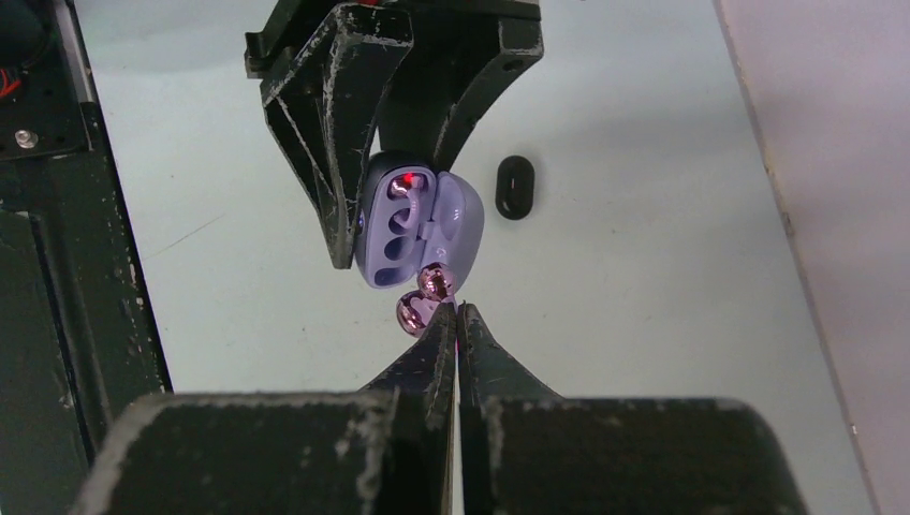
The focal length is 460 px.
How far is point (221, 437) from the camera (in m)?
0.032
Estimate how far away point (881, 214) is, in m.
0.511
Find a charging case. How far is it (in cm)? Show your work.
Position in the image: (396, 249)
Endpoints: (361, 216), (481, 234)
Span in pixels = √((481 − 361)² + (234 − 216)²) = 121 px
Physical span ≈ 4.9 cm
Depth = focal length × physical span / span in pixels = 460 × 4.9 / 121 = 18.6 cm
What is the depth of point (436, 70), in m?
0.181
